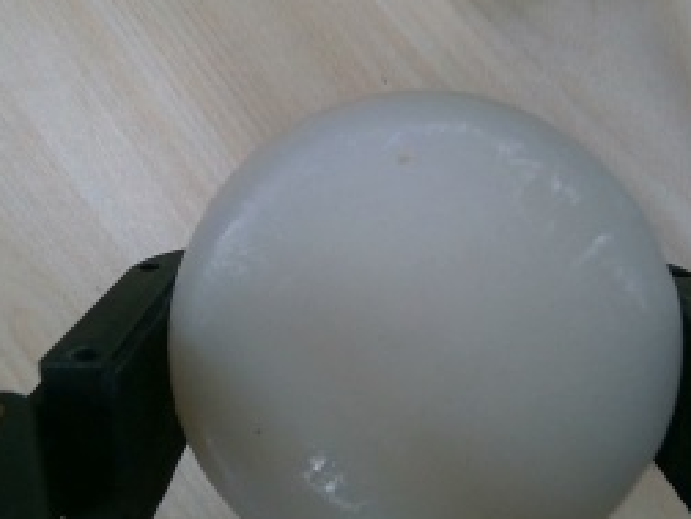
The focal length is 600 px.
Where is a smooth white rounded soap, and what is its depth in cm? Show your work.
Pixel: (423, 344)
Endpoints: (171, 332), (678, 332)
Size in the image = 678 − 171 = 507 px
True size ≈ 6.4 cm
Distance from the camera = focal length × true size / size in the image = 600 × 6.4 / 507 = 7.6 cm
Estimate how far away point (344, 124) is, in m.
0.072
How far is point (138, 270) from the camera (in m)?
0.089
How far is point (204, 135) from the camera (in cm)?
15.6
